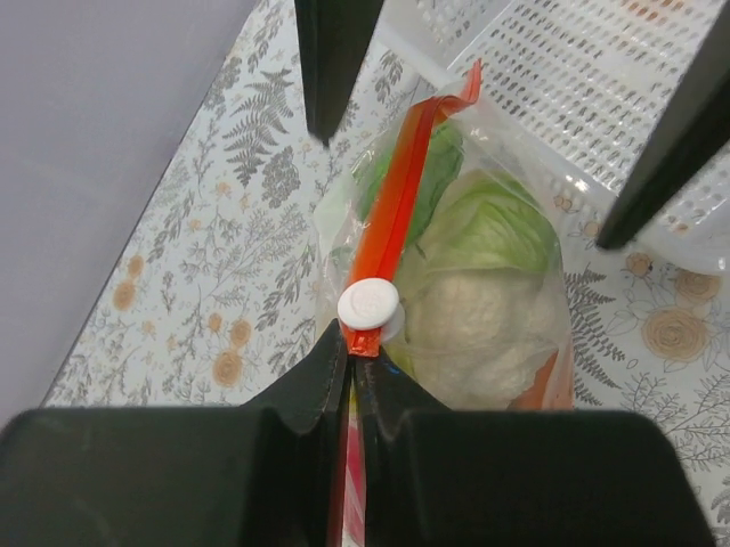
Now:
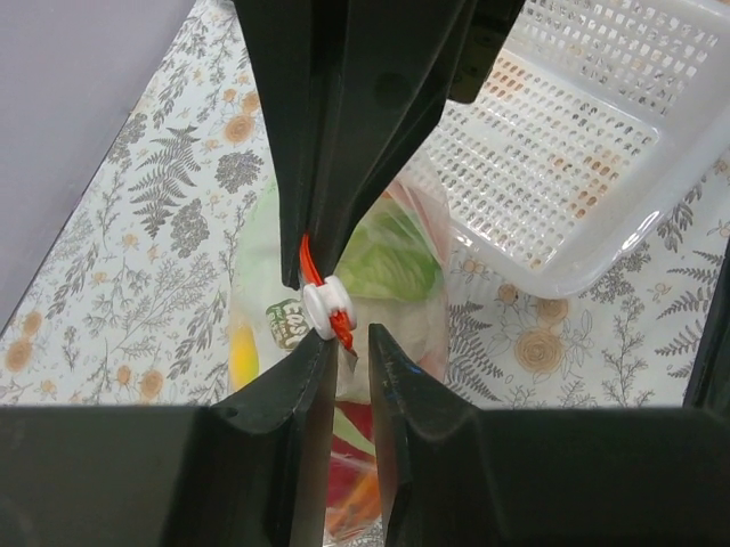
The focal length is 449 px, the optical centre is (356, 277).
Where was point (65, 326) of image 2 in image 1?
[163, 271]
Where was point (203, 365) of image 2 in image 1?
[290, 319]
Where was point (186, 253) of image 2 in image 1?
[276, 203]
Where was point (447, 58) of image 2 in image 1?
moved
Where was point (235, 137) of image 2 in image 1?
hidden
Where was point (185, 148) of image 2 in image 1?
[278, 93]
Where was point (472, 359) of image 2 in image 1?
[587, 337]
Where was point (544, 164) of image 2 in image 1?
hidden
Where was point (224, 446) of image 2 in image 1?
on the gripper
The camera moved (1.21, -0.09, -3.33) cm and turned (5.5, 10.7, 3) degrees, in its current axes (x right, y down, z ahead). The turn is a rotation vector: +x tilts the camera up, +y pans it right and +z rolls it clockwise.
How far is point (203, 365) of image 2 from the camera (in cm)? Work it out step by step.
Same point in image 1: (290, 319)
Lens distortion: small
With the camera's turn undone = (290, 319) rotated by (-5.5, -10.7, -3) degrees = (203, 372)
Shift in y = 372 - 365 = 7 px, too small to triangulate
Depth ≈ 47.3 cm
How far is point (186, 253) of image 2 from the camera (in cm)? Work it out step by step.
Same point in image 1: (276, 203)
Lens distortion: small
With the camera's turn undone = (276, 203) rotated by (-5.5, -10.7, -3) degrees = (184, 251)
Shift in x = 184 - 186 = -2 px, too small to triangulate
Depth ≈ 52.0 cm
